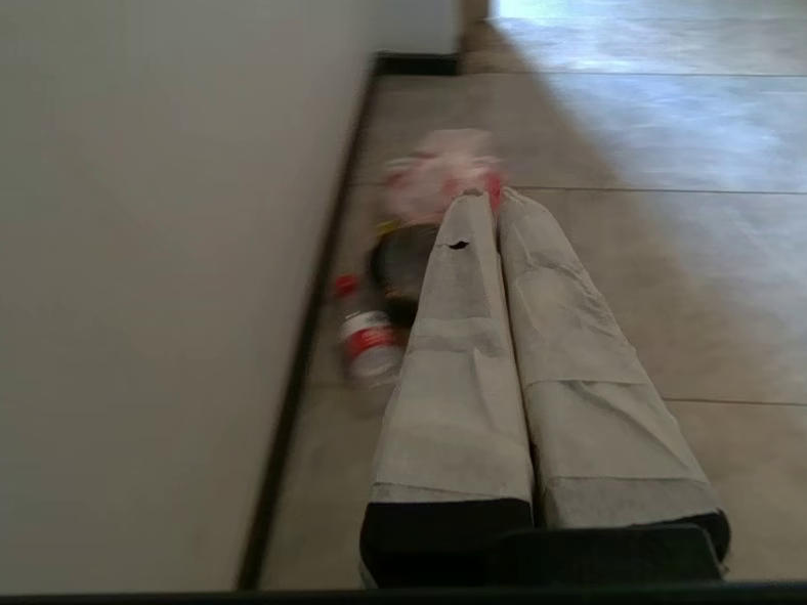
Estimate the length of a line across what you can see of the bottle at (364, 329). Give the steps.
Actual span ≈ 6.6 cm
Opposite edges: (341, 334), (391, 325)
Apparent span = √((391 − 341)² + (334 − 325)²) = 51 px
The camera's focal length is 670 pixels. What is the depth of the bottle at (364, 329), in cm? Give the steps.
Distance = focal length × actual span / apparent span = 670 × 6.6 / 51 = 86.7 cm
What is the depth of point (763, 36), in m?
1.491
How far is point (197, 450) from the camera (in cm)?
59.5
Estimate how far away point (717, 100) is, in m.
1.317
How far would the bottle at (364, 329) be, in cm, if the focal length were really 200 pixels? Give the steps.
Distance = focal length × actual span / apparent span = 200 × 6.6 / 51 = 25.9 cm
